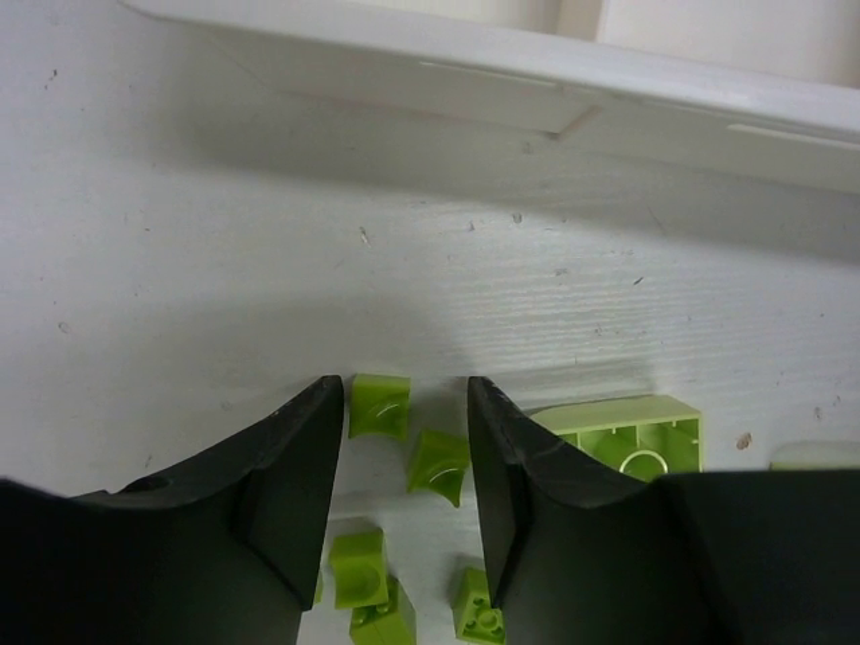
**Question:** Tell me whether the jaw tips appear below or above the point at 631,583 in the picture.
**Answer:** above

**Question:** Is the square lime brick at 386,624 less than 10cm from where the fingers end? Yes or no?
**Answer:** yes

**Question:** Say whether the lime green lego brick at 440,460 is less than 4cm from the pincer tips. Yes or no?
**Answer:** yes

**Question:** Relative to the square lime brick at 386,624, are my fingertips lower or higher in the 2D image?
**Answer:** higher

